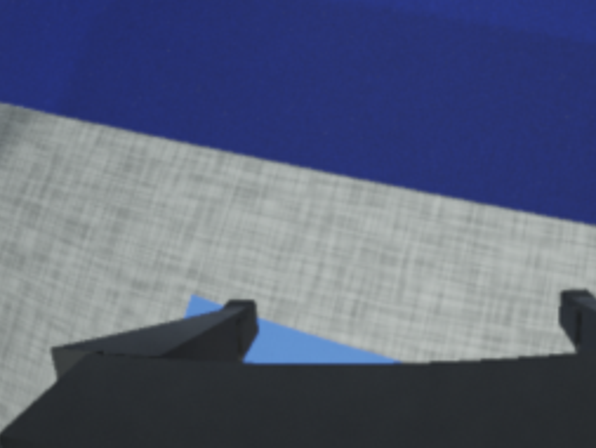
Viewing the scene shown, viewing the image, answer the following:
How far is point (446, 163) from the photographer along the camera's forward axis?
108.5cm

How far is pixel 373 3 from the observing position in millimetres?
1216

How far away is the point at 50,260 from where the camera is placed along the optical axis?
44.4cm

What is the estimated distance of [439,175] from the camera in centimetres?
108.3

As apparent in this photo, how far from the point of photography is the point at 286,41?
1.24 meters

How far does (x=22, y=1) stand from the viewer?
4.892 feet
